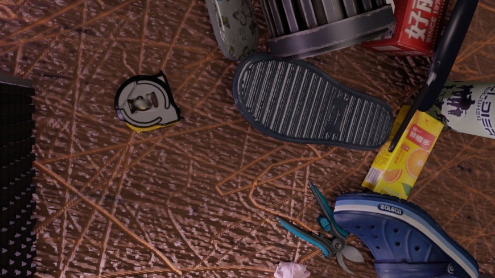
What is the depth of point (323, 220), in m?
0.720
